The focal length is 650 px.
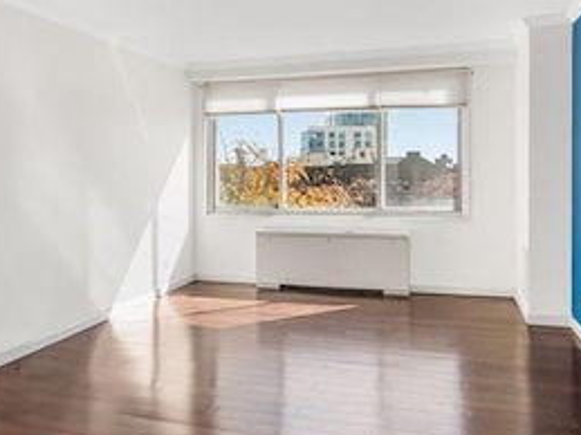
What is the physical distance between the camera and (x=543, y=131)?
5415 millimetres

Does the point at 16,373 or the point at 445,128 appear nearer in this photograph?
the point at 16,373

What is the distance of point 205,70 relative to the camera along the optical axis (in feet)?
23.8

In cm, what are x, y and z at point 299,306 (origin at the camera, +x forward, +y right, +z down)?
(637, 4, 83)

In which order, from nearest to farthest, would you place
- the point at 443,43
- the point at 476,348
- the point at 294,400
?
1. the point at 294,400
2. the point at 476,348
3. the point at 443,43

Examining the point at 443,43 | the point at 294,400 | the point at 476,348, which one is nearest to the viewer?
the point at 294,400

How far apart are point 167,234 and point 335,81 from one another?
2483mm

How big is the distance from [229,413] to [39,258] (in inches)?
75.7

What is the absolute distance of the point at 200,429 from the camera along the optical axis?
325 cm

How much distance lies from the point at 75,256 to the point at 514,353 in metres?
3.28

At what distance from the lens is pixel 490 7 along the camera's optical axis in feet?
16.8

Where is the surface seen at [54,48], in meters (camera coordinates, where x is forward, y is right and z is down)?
(4.55, -1.77, -1.27)

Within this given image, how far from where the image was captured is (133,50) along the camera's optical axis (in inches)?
233

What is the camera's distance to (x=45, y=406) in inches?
134

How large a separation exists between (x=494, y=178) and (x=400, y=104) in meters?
1.19

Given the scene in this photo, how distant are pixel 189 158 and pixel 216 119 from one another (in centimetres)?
58

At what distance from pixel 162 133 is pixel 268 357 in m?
3.03

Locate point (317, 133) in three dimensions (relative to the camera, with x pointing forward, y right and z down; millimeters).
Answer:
(7382, 255, -964)

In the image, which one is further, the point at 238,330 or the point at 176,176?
the point at 176,176

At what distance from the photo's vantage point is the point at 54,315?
4698mm

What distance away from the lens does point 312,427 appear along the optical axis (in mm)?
3371

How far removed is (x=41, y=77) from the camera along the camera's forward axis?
14.4 ft
